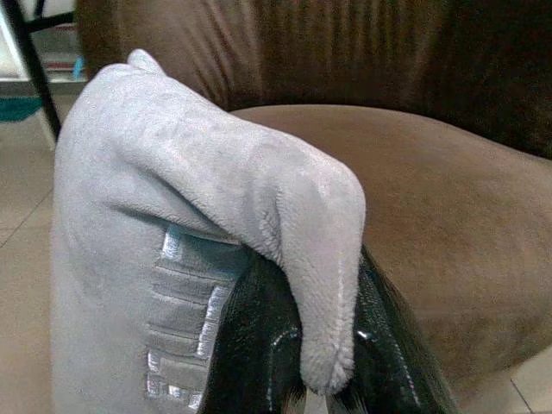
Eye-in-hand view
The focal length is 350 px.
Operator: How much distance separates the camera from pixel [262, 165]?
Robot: approximately 7.2 centimetres
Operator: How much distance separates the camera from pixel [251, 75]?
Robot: approximately 69.0 centimetres
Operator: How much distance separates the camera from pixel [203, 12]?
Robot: approximately 60.4 centimetres
